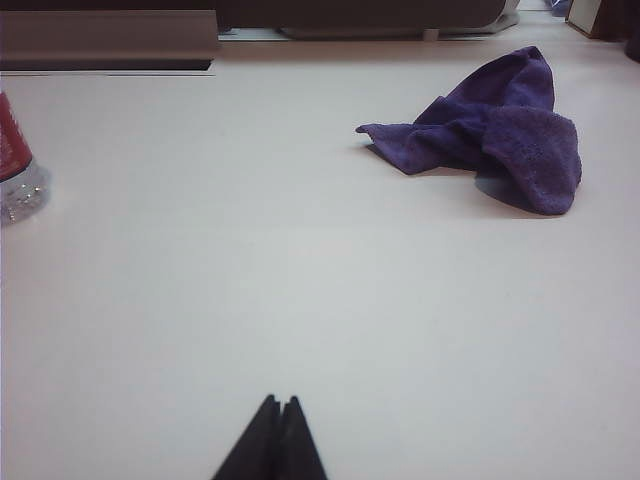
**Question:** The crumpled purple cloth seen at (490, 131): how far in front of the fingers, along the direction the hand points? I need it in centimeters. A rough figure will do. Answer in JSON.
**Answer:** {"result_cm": 29}

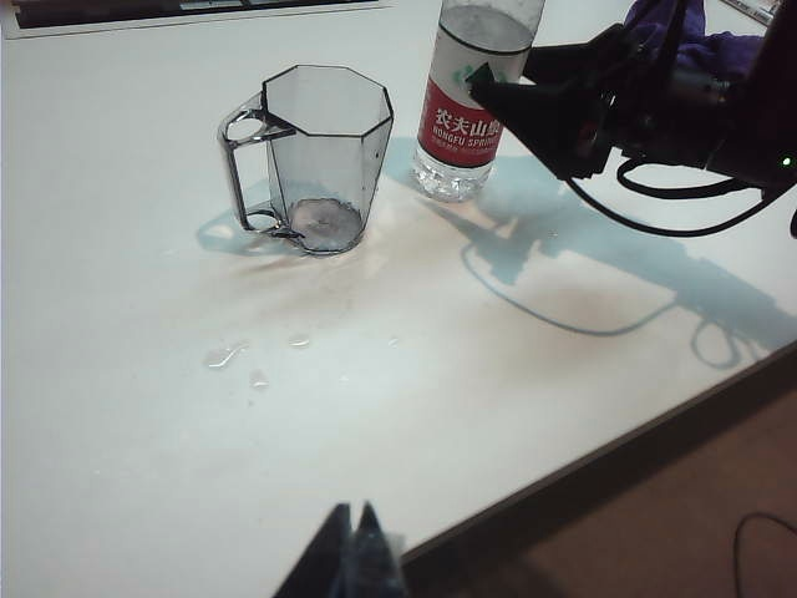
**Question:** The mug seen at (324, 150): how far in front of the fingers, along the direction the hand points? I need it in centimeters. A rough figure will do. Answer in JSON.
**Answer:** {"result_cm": 27}

